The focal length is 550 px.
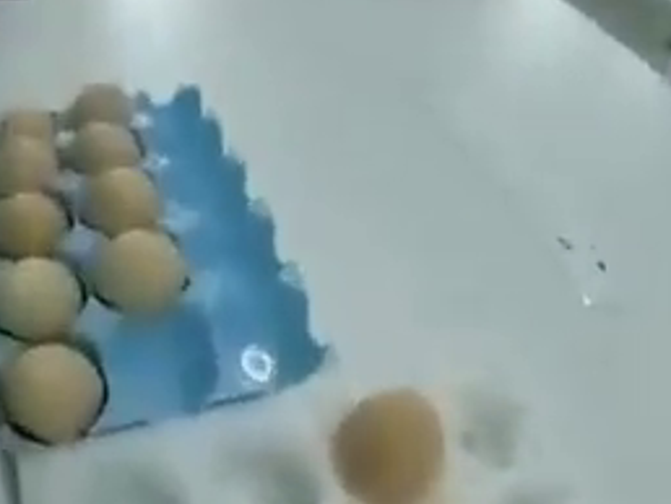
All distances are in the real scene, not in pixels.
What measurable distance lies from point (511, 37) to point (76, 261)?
64.2 centimetres

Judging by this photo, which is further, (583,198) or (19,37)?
(19,37)

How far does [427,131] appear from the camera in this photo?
1.447ft

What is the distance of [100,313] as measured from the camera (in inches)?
8.54

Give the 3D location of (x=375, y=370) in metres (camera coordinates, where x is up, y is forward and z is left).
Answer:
(-0.051, 0.234, -0.018)

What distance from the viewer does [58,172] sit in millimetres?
267

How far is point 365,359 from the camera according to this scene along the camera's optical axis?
0.238 m

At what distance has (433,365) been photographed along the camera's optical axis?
24.7cm

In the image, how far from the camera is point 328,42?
531mm

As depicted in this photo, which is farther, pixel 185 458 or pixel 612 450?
pixel 612 450

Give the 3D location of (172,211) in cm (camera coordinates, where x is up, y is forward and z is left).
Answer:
(2.2, 26.5, 7.9)

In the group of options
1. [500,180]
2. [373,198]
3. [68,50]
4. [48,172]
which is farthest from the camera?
[68,50]

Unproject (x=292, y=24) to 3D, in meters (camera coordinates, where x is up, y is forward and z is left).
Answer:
(0.246, 0.550, 0.036)

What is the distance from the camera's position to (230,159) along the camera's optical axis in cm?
30.7

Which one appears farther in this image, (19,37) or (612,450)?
(19,37)

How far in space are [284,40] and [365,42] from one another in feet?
0.280

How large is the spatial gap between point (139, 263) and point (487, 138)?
33.4 centimetres

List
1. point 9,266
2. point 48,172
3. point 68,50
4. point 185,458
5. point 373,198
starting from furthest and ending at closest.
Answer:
point 68,50
point 373,198
point 48,172
point 9,266
point 185,458

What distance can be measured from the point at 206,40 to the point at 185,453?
42.3cm

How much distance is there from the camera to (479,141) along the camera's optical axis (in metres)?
0.449

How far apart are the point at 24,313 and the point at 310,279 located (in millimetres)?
154

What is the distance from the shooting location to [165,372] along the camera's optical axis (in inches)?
8.28

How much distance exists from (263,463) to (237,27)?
465mm
